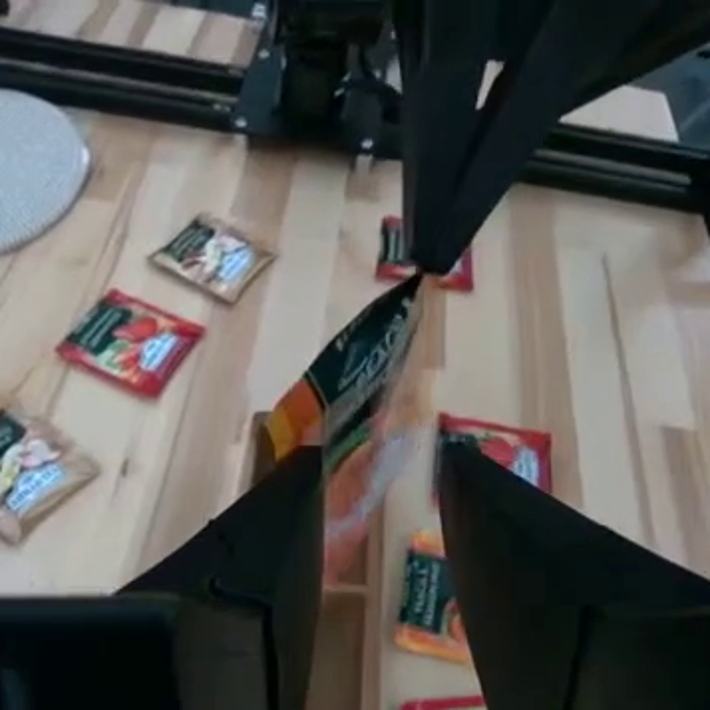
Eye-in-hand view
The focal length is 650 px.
To reach the packet at <14, 470>, the hand has to go left.
The gripper's remaining advance to be level with the packet at <14, 470> is 225 mm.
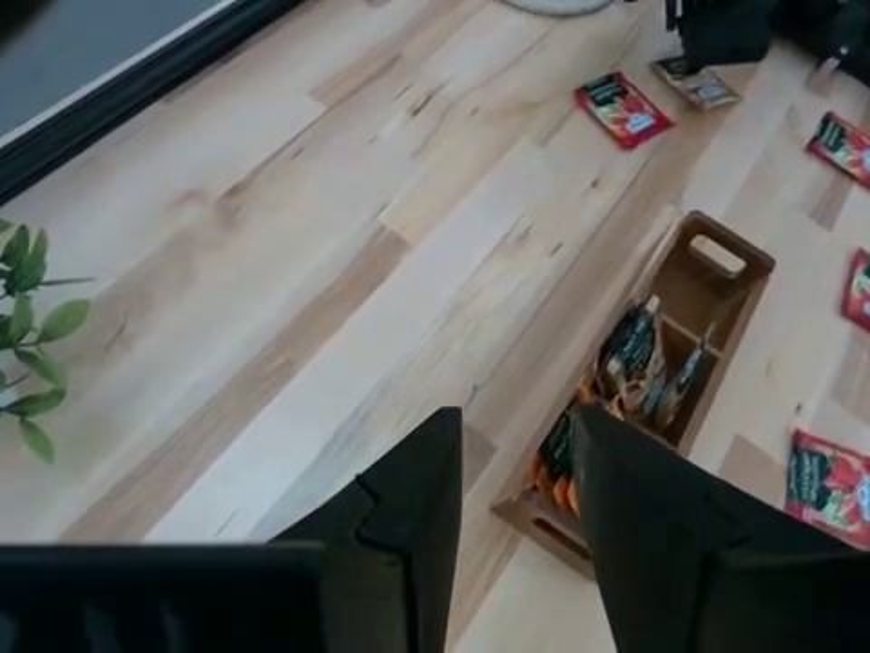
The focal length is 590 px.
To reach the red sachet at <836, 479>, the hand has to go right.
The gripper's remaining advance to be level with the red sachet at <836, 479> is 256 mm.
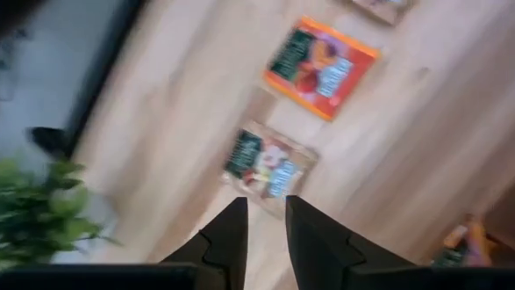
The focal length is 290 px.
To reach the dark green label at <294, 53>, the hand has to go right.
The gripper's remaining advance to be level with the dark green label at <294, 53> is 170 mm.
